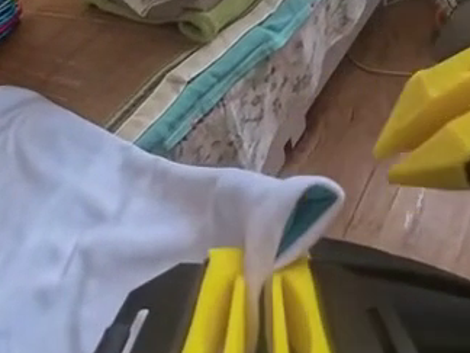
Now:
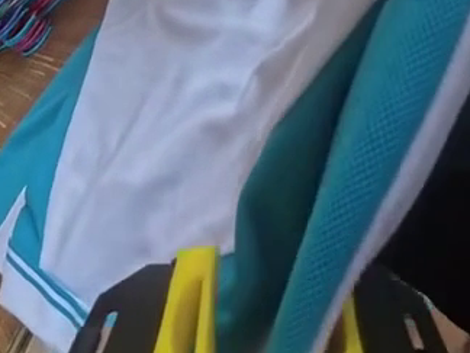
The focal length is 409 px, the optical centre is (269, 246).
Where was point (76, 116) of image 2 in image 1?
out of view
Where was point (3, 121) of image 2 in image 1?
out of view
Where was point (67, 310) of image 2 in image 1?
out of view
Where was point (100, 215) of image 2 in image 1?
out of view
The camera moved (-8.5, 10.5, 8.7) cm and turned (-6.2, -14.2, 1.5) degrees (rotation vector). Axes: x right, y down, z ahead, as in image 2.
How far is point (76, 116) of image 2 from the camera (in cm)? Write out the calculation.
Same point in image 1: out of view, so can't triangulate
Estimated depth ≈ 43.8 cm
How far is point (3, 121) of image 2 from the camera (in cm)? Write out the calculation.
Same point in image 1: out of view, so can't triangulate
Estimated depth ≈ 58.1 cm
